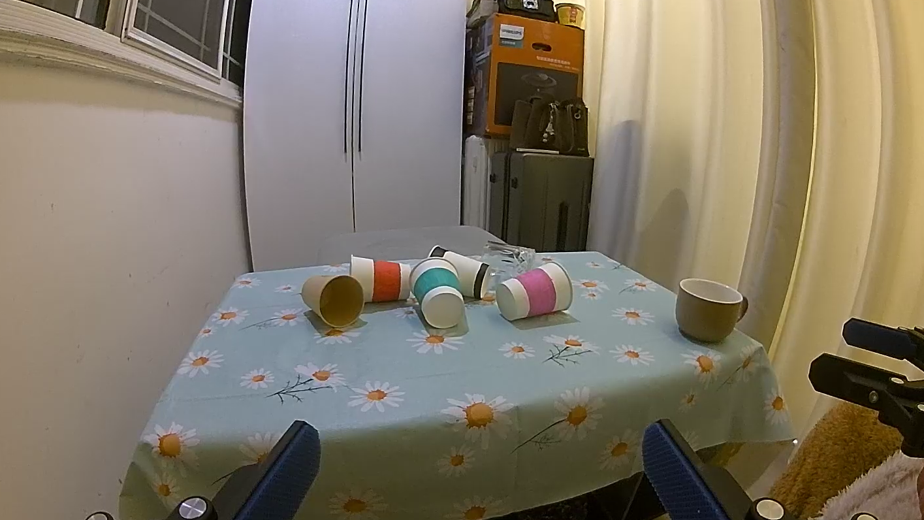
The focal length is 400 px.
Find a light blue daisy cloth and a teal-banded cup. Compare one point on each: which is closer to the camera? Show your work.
Light blue daisy cloth: pixel (490, 416), depth ≈ 37.2 cm
Teal-banded cup: pixel (436, 283), depth ≈ 52.7 cm
Compare the depths: 37.2 < 52.7
Closer to the camera: light blue daisy cloth
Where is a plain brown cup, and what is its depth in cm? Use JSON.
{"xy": [708, 309], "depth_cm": 48.4}
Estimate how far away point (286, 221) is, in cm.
163.9
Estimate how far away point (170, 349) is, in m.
0.833
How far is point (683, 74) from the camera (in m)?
1.019
